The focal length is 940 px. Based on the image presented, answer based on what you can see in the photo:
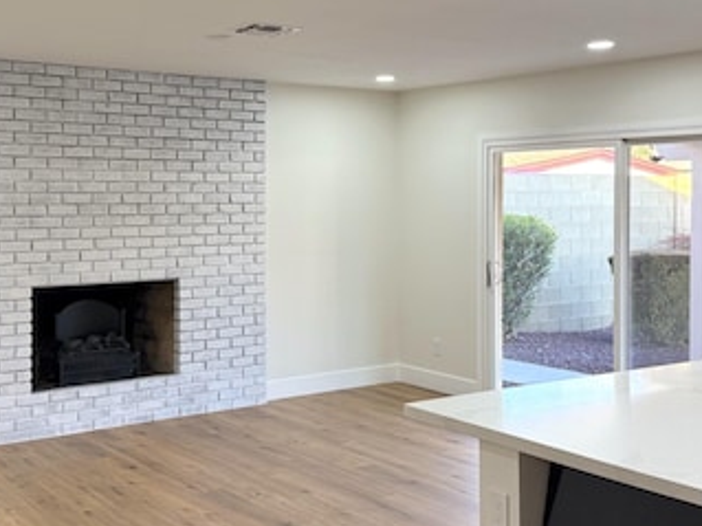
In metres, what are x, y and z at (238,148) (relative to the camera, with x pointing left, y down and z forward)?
(0.81, -0.83, 6.76)

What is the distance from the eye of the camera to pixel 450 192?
23.6 feet

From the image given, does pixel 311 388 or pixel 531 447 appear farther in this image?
pixel 311 388

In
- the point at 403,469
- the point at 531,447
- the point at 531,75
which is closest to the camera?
the point at 531,447

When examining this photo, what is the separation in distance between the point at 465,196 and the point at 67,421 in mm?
3236

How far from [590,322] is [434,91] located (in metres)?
2.14

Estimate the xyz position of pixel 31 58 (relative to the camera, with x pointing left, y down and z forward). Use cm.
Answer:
(194, -124, 559)

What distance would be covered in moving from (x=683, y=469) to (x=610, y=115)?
406cm

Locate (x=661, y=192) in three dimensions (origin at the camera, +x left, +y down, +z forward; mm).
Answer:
(-1934, -444, 5915)

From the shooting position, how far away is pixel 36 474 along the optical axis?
5.24 m

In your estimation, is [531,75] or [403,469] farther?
[531,75]

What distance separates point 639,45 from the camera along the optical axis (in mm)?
5150

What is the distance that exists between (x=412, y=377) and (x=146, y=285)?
2.28 m

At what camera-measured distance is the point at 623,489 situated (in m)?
2.52

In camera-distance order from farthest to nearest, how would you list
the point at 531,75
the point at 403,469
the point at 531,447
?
1. the point at 531,75
2. the point at 403,469
3. the point at 531,447

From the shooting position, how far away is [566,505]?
2.65 metres

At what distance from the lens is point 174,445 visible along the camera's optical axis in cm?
585

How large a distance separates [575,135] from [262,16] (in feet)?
8.99

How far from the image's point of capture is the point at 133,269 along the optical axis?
6.33 meters

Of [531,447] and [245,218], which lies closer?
[531,447]

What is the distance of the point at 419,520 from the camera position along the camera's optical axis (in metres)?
4.52

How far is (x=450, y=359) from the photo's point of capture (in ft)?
24.0

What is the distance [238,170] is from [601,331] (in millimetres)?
2759
